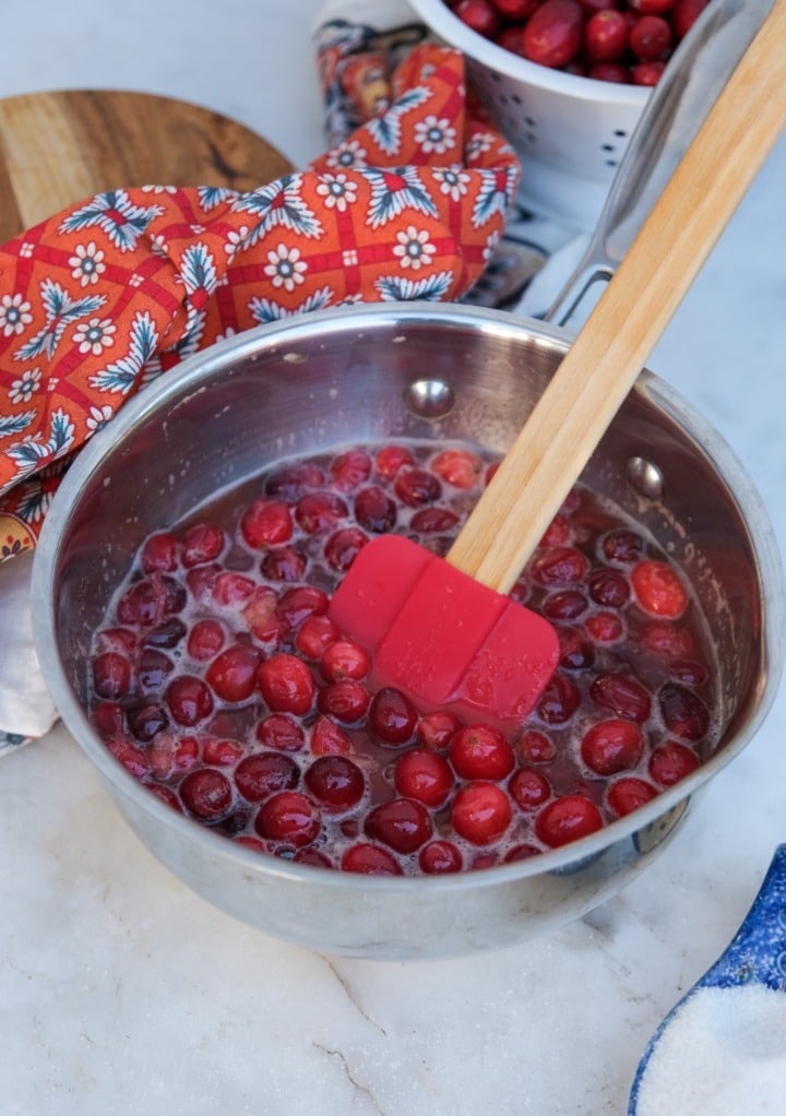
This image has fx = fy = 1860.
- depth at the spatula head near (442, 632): 50.0 centimeters.
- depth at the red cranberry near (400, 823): 47.3 centimeters.
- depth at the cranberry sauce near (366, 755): 49.9 centimeters.
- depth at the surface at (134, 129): 64.9 centimeters.
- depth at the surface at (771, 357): 62.7 centimeters.
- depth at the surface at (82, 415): 52.4 centimeters.
